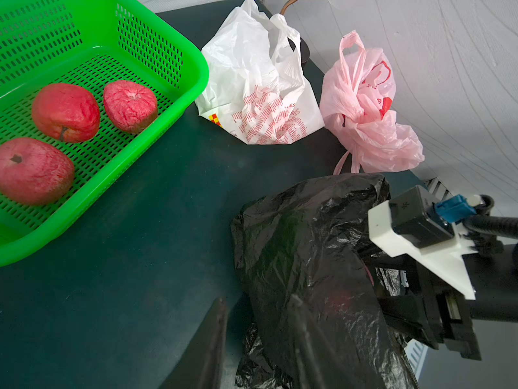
<question>If the red apple near (28,169) were pushed directly away from the centre of the photo, which way would it move in the image, right or left?
A. left
B. right</question>
<answer>A</answer>
<question>Nudging the red apple near (28,169) so it sits further from the image's vertical centre line means moving it which way, right or left?
A. left
B. right</question>
<answer>A</answer>
<question>Which side of the pink bag near (384,145) do I nudge, right or left, so it ends up closer to the middle of the image?
A. right
B. left</question>
<answer>A</answer>
